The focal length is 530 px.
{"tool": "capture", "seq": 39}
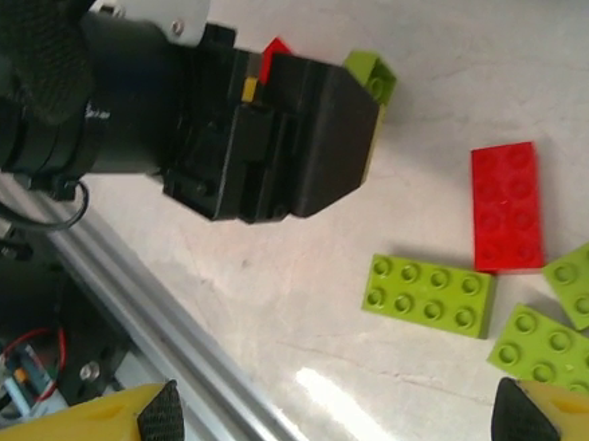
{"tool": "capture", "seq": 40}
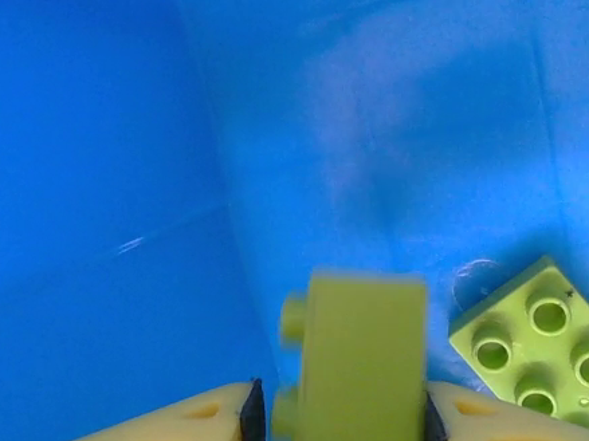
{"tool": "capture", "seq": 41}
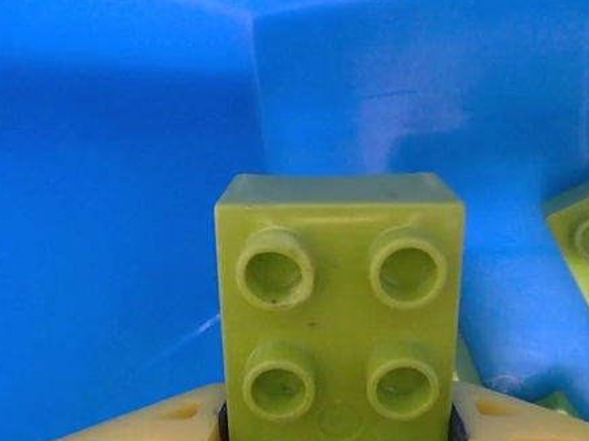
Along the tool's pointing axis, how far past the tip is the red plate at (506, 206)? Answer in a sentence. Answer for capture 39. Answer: Measured along the approach axis, the fingertips are short of the red plate at (506, 206) by 16.6 cm.
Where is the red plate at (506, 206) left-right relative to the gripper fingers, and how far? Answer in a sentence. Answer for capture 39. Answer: Compared with the fingertips, the red plate at (506, 206) sits off to the side by 8.6 cm right.
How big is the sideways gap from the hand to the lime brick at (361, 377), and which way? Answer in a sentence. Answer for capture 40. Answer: The horizontal offset in the image from the tool tip to the lime brick at (361, 377) is 0.4 cm right.
